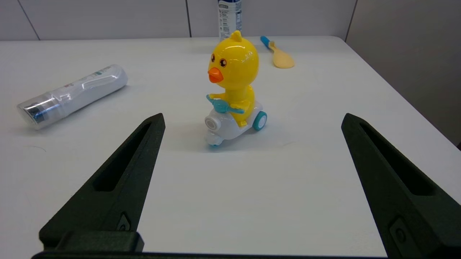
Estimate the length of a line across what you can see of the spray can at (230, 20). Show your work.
Actual size: about 4.6 cm
Endpoints: (218, 20), (241, 20)
Size in the image = 241 - 218 = 23 px
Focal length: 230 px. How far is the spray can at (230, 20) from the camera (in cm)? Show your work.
Depth = focal length * actual size / size in the image = 230 * 4.6 / 23 = 46.0 cm
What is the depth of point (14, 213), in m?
0.218
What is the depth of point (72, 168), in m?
0.261
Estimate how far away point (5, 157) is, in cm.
27.9
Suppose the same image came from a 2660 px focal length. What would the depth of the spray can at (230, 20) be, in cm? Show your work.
Depth = focal length * actual size / size in the image = 2660 * 4.6 / 23 = 532.0 cm
